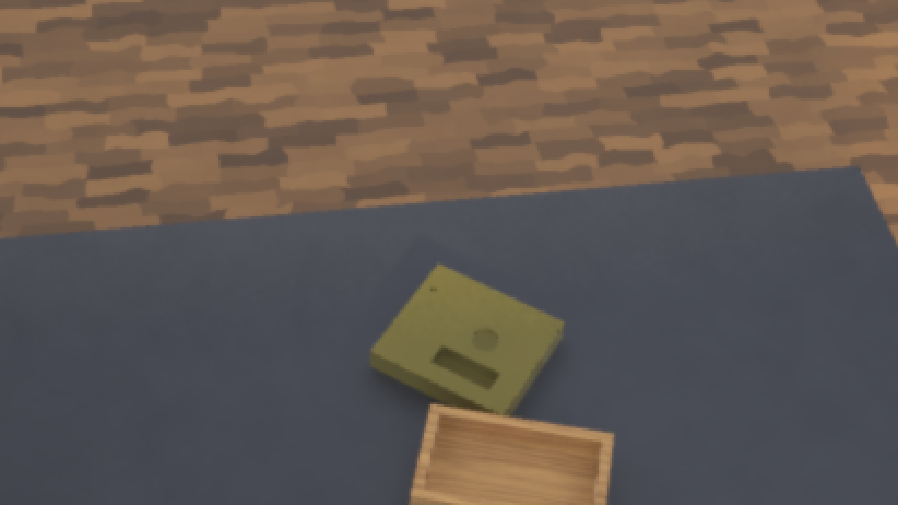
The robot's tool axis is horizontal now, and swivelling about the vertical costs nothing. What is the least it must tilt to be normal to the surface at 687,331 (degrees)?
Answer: About 90°
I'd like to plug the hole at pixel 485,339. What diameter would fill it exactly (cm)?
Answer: About 2 cm
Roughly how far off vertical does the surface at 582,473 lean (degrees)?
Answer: About 89°
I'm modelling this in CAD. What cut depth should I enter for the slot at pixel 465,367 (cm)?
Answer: About 1 cm
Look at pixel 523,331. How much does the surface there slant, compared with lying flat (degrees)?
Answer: About 0°
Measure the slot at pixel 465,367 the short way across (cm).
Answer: About 2 cm
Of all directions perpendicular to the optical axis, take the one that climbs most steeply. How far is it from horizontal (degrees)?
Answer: About 41°
